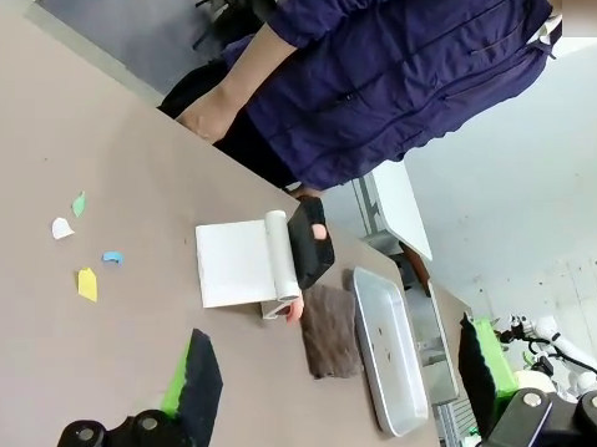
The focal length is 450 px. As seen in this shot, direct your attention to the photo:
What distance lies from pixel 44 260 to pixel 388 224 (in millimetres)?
1211

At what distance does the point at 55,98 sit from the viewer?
40.1cm

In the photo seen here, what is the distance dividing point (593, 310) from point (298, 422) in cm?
372.5

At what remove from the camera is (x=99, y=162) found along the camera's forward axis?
1.427ft

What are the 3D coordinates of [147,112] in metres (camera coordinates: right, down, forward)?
(-0.190, -0.137, 0.530)

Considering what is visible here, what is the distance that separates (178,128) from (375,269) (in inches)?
27.11

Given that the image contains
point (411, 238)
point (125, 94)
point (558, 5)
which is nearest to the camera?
point (125, 94)

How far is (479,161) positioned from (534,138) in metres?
0.510

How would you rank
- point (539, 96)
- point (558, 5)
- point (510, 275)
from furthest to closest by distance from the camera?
point (510, 275) → point (539, 96) → point (558, 5)

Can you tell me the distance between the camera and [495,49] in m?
0.669

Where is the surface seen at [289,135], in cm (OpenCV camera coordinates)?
(-1.7, -16.1, 81.0)

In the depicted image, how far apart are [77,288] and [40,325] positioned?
0.179ft

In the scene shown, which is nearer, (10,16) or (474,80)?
(10,16)

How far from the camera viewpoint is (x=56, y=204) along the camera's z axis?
1.221 feet

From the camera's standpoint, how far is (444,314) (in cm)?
220.9

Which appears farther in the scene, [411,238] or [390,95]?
[411,238]

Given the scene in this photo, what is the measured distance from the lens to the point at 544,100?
2.840 meters

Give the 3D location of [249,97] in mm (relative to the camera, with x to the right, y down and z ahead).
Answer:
(-91, -228, 795)

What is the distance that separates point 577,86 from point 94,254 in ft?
10.779

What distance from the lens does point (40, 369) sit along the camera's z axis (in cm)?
30.2

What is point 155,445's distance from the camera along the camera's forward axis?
3.69 inches

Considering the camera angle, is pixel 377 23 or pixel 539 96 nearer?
pixel 377 23

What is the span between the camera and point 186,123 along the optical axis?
771 millimetres
